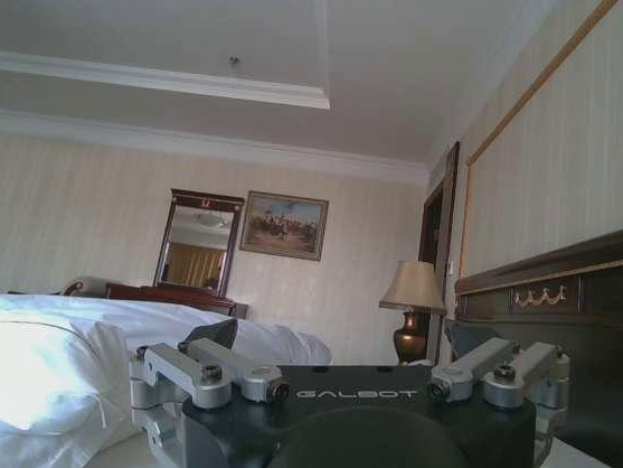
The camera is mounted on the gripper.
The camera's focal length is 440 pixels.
Of the spot at pixel column 47, row 21 and the dark headboard located at column 594, row 324, which lies nearer to the camera? dark headboard located at column 594, row 324
Under 30 cm from the camera, the pillow located at column 34, row 387? No
What depth does the camera see the spot at pixel column 407, row 65 at? (in cm) Leave out the unit. 264
Compare the spot at pixel column 274, row 230 with the spot at pixel column 407, row 46: which one is closer to the camera? spot at pixel column 407, row 46
is the spot at pixel column 82, row 239 further away than 700 cm from cam No
Compute the depth of the spot at pixel column 38, row 251 in camera coordinates. (in cm) Leave out the unit. 420
How far is the spot at pixel column 71, row 241 from where the picture was taken? (in cm) Leave out the unit. 421
